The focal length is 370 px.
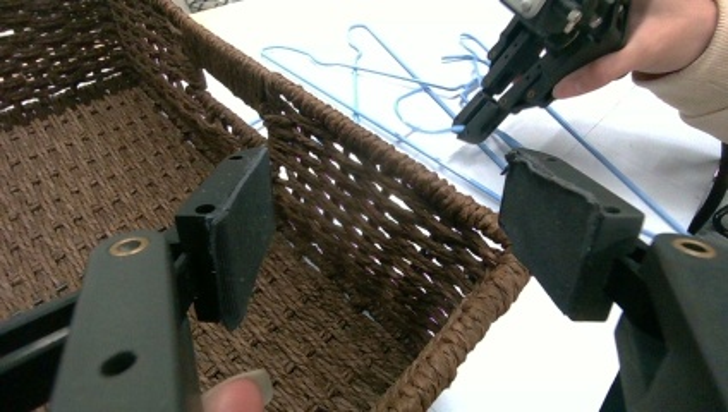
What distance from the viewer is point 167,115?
0.327m

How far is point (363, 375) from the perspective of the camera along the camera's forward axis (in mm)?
201

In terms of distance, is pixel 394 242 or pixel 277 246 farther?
pixel 277 246

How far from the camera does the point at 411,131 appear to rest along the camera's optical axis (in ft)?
1.146

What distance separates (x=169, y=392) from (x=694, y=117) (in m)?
0.390

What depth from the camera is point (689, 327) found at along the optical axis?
5.3 cm

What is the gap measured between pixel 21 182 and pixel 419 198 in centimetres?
29.1

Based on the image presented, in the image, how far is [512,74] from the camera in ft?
0.973

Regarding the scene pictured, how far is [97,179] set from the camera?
0.272 m

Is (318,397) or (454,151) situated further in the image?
(454,151)

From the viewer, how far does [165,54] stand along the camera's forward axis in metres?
0.264

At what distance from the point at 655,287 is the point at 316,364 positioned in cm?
17.4

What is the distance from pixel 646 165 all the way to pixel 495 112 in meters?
0.173

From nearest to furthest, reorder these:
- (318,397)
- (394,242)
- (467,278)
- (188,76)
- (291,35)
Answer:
(467,278)
(394,242)
(318,397)
(188,76)
(291,35)

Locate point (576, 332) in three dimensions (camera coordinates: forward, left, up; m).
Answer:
(0.233, -0.133, -0.079)

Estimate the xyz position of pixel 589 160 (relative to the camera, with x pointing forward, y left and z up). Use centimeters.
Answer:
(34.5, -21.0, 4.3)

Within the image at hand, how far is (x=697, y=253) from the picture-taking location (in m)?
0.067

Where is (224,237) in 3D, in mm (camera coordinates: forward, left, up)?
(78, 29, -7)

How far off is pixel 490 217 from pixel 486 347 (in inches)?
4.96

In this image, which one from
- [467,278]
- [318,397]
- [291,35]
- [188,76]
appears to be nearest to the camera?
[467,278]

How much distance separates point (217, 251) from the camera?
0.254 feet

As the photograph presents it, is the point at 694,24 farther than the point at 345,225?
Yes

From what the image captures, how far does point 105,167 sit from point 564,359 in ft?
1.126
